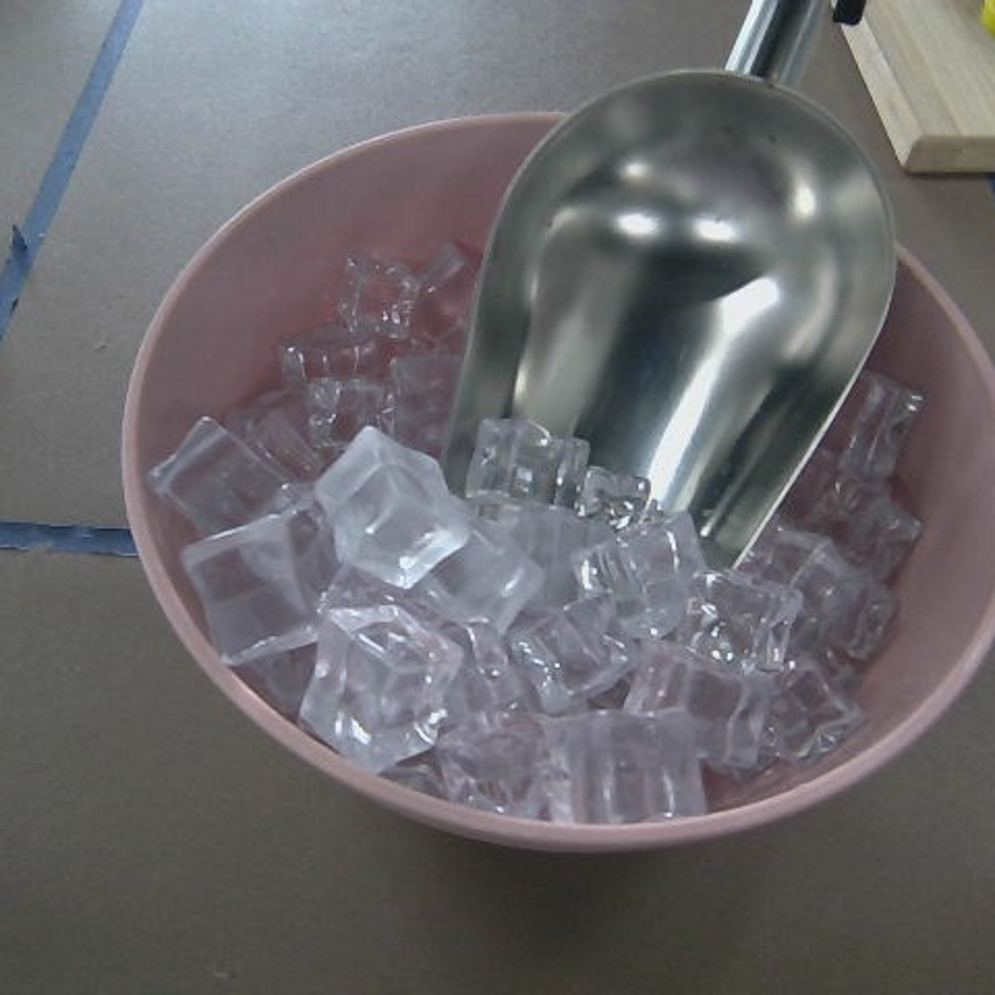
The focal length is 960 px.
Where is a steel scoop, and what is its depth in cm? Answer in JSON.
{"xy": [689, 311], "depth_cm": 24.3}
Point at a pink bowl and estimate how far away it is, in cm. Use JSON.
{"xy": [233, 311], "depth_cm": 26.0}
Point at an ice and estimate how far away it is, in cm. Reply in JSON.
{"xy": [440, 602], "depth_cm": 22.5}
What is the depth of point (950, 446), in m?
0.24
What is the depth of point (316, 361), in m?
0.28
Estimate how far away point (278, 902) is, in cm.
25.0
